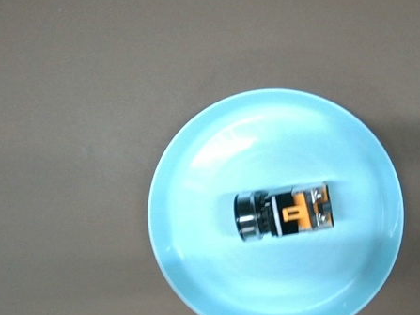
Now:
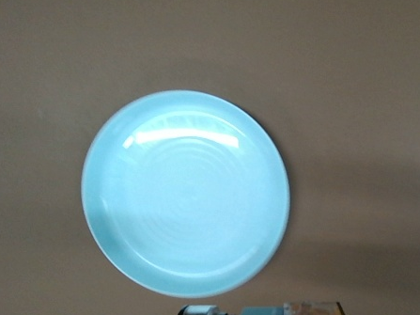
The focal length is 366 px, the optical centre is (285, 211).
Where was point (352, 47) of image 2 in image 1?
out of view
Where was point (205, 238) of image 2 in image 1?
[300, 264]
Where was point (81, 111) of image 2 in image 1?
[131, 139]
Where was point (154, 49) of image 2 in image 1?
[205, 48]
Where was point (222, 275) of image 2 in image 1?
[327, 306]
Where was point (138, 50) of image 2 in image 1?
[186, 52]
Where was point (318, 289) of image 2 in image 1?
out of view
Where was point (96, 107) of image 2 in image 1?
[147, 131]
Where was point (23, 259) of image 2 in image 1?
out of view
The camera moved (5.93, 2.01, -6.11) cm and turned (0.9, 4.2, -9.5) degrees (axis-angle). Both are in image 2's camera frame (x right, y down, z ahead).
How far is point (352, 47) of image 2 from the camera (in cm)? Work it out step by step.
Same point in image 1: out of view, so can't triangulate
Estimated depth ~ 32.1 cm
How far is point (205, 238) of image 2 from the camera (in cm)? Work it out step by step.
Same point in image 1: (300, 264)
Lens distortion: small
Without the rotation = (300, 264) rotated by (-0.9, -4.2, 9.5) degrees = (264, 269)
Shift in x = 264 - 205 = 59 px
Pixels from centre = 264 - 285 = -21 px
Depth = (focal length * move right - pixels from centre * move ahead) / shift = (366 * 5.93 - (-21) * (-6.11)) / 59 = (2170.38 - 128.31) / 59 = 2042.07 / 59 = 34.6 cm
